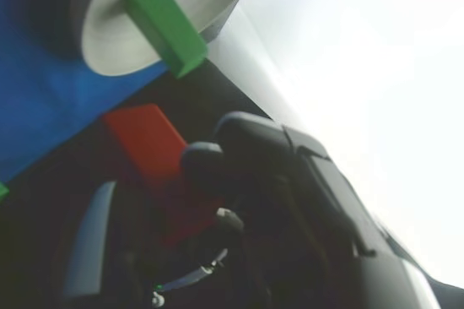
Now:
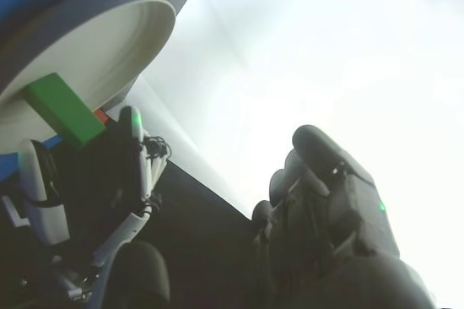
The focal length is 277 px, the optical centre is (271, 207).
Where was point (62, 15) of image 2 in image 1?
out of view
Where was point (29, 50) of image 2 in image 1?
out of view
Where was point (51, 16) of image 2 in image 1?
out of view
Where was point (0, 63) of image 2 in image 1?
out of view
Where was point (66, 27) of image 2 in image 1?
out of view
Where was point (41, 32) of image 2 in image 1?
out of view
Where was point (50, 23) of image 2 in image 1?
out of view
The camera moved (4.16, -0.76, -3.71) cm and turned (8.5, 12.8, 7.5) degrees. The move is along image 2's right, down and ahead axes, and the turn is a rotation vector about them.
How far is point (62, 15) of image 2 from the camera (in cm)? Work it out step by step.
In image 1: out of view, so can't triangulate
Depth by eye ~ 16.7 cm
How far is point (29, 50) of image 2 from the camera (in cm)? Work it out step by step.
In image 1: out of view, so can't triangulate
Depth by eye ~ 16.1 cm
